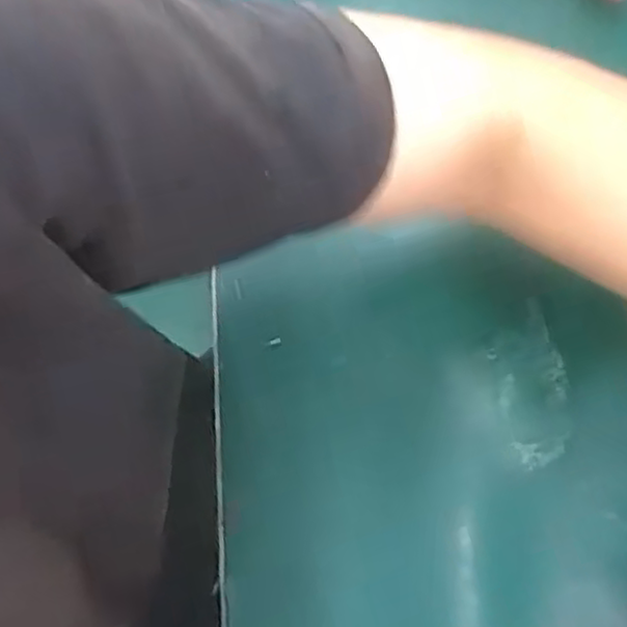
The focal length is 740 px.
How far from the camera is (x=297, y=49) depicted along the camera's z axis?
0.758 ft

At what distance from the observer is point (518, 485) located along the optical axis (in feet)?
1.160

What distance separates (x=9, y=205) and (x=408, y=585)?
0.253 meters

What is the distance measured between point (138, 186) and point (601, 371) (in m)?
0.256

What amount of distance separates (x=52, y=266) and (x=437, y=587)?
234 millimetres

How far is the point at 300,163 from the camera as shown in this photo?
9.03 inches

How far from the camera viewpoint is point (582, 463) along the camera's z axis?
34.8cm

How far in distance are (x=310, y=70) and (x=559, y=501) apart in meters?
0.234

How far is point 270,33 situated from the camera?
229 millimetres

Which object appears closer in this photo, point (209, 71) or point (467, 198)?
point (209, 71)

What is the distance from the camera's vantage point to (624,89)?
27.9 cm

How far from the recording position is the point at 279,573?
1.183 feet

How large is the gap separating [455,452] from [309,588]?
9.3 cm

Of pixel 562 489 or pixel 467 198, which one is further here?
pixel 562 489

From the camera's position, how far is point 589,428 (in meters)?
0.353

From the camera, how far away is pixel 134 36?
197 millimetres

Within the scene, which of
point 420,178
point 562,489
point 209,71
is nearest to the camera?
point 209,71

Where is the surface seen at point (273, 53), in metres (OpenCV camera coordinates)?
(-0.012, -0.081, 0.226)

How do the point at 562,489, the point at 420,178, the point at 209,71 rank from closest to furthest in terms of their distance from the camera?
the point at 209,71 → the point at 420,178 → the point at 562,489

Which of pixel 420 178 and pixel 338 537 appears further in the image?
pixel 338 537

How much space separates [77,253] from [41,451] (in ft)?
0.238

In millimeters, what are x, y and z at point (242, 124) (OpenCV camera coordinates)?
(-20, -55, 214)

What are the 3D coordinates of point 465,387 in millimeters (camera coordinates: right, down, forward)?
(78, 37, 375)
